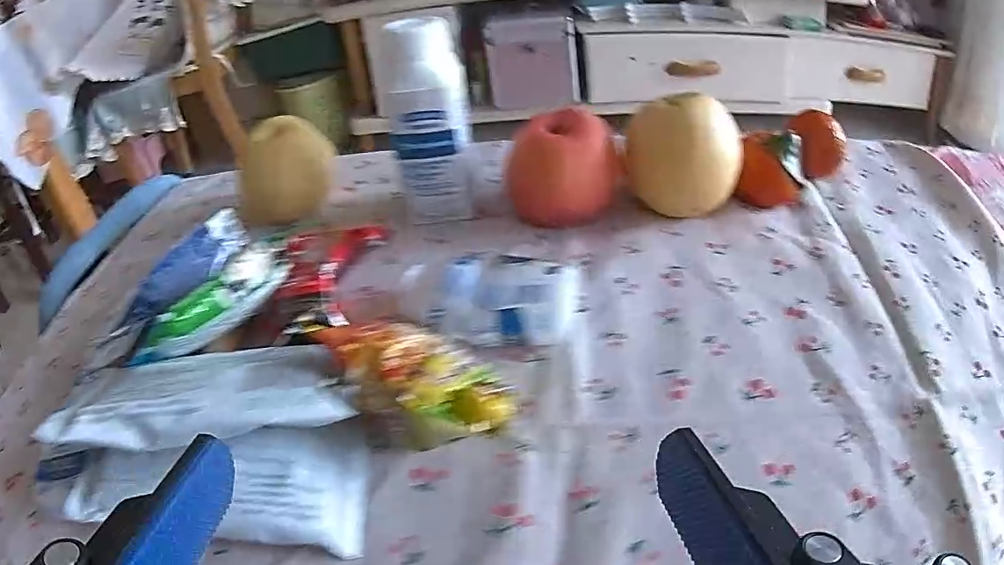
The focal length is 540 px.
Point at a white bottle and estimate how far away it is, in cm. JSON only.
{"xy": [423, 74], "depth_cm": 30.5}
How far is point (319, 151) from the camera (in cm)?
38.5
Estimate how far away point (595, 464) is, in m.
0.21
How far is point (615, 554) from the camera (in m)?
0.18
